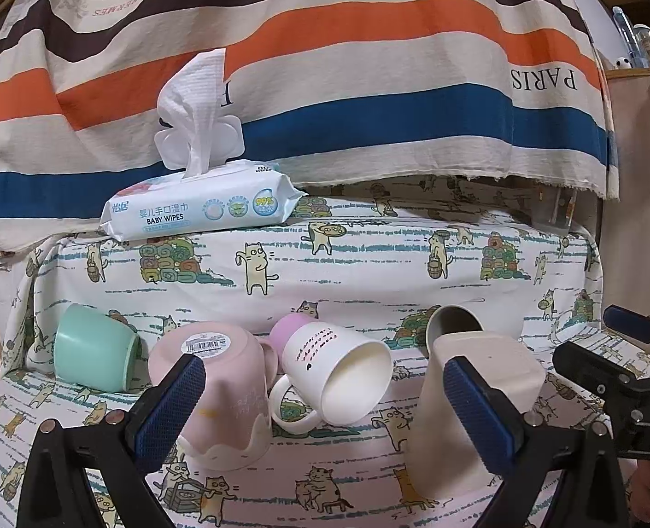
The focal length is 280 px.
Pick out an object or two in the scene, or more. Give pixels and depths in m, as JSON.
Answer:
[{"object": "handle", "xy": [278, 411], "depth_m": 0.218}, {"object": "mint-green plastic cup", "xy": [92, 346], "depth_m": 0.210}, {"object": "striped hanging cloth", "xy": [323, 82], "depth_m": 0.289}]

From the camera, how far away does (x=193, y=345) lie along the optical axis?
16.8 cm

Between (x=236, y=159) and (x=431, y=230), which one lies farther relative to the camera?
(x=236, y=159)

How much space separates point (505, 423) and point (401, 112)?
335 mm

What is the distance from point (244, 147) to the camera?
0.31 metres

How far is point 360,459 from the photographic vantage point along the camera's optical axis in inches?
6.87

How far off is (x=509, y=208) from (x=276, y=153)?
423 millimetres

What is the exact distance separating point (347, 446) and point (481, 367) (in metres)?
0.13

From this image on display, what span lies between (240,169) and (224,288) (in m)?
0.12

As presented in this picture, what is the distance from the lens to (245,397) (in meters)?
0.15

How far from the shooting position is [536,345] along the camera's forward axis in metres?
0.34

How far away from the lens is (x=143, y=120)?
266 mm

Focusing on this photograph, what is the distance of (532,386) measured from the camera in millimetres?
107

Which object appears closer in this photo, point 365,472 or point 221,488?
point 221,488

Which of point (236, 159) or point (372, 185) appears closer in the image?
point (236, 159)

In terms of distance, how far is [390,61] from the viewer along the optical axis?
0.27 m

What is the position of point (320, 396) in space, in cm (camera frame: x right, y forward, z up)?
(-0.3, 18.7, -9.5)

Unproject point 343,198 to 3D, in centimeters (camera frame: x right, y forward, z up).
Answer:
(2.7, 39.8, 9.4)
